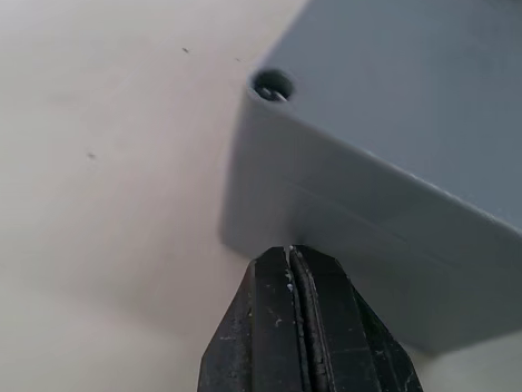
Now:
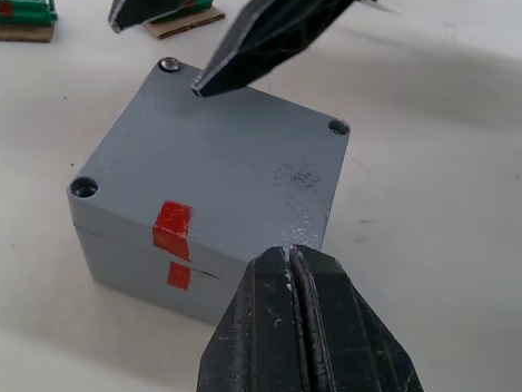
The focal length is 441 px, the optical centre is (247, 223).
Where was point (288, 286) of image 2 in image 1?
on the gripper
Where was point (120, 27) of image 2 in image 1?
out of view
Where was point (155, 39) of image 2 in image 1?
out of view
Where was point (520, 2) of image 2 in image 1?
out of view
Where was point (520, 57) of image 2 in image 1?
out of view
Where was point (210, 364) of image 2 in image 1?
on the gripper
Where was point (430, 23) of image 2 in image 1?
out of view
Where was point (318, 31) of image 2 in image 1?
out of view
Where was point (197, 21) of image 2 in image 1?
out of view
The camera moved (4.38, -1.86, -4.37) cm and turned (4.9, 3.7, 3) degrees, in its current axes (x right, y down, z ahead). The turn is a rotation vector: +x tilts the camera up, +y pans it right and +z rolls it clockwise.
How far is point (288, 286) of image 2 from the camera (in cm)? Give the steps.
In image 1: it moves with the camera, so can't triangulate
Estimated depth: about 7.5 cm
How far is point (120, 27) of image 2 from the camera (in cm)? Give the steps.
In image 1: out of view, so can't triangulate
Estimated depth: about 15.5 cm
